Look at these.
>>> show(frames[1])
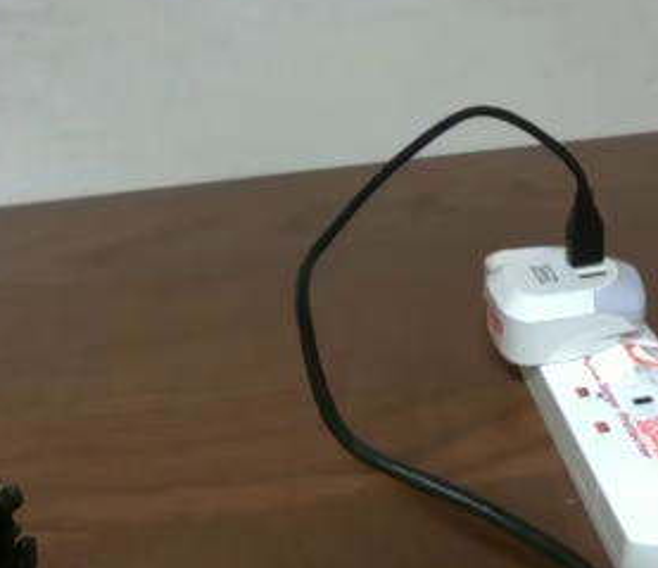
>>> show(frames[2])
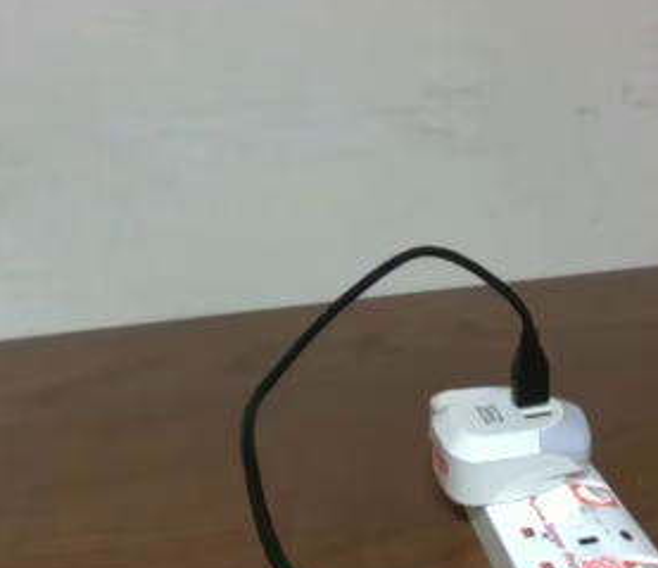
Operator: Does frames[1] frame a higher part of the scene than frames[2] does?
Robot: no
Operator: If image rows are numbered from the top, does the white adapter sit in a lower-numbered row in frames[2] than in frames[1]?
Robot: no
